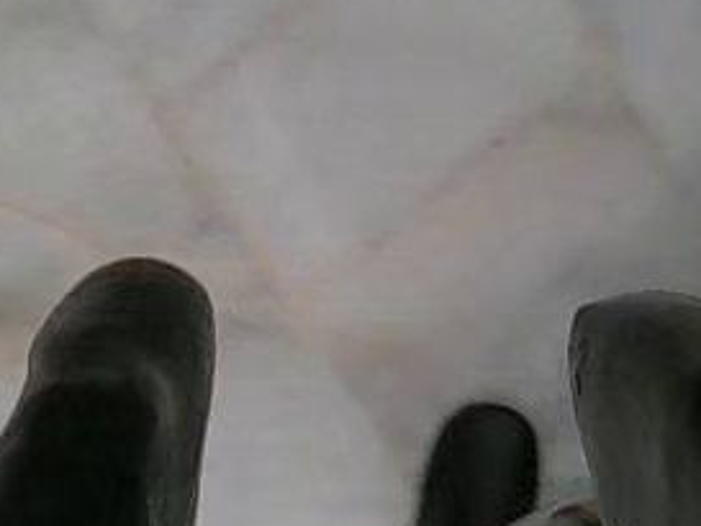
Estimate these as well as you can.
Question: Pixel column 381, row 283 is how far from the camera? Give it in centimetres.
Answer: 65

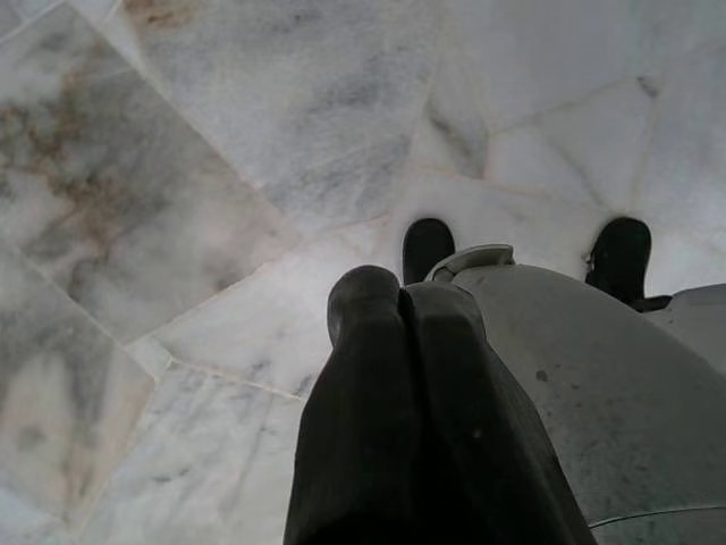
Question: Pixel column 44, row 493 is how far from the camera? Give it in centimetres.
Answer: 73

